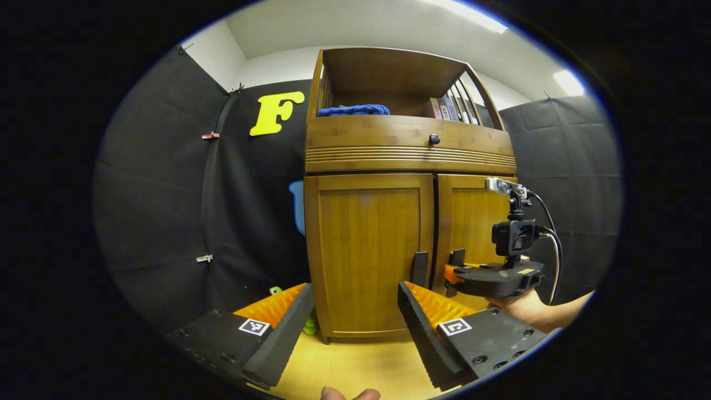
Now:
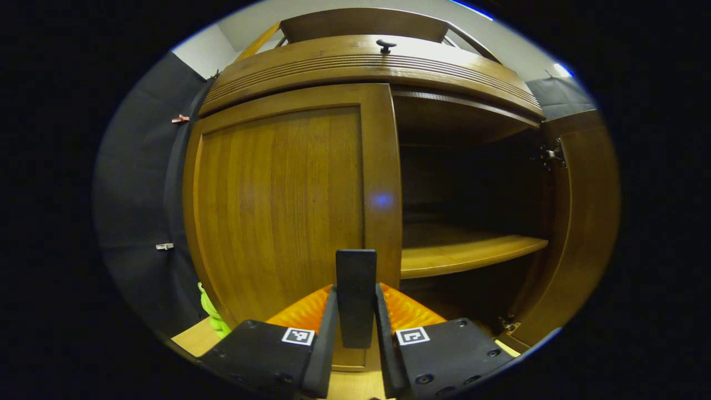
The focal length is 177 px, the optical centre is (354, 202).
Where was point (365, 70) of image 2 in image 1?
[423, 164]
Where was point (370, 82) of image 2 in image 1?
[424, 172]
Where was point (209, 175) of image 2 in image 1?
[331, 219]
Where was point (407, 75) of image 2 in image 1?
[443, 167]
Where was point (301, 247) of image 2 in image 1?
[391, 255]
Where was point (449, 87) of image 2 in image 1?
[461, 172]
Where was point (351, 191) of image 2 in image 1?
[415, 230]
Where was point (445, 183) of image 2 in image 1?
hidden
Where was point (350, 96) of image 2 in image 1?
[415, 183]
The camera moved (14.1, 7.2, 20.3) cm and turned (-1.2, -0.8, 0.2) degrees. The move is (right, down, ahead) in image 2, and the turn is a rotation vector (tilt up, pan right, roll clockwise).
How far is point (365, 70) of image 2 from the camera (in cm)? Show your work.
Same point in image 1: (423, 164)
Lens distortion: too large to triangulate
Depth by eye: about 15.2 cm
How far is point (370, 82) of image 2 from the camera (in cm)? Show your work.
Same point in image 1: (424, 172)
Lens distortion: too large to triangulate
Depth by eye: about 16.0 cm
